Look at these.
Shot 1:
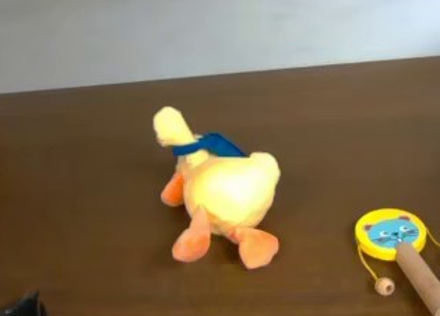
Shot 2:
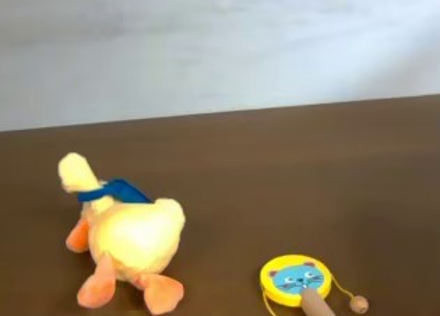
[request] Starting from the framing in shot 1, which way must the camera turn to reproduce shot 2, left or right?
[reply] right
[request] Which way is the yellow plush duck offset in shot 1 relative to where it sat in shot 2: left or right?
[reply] right
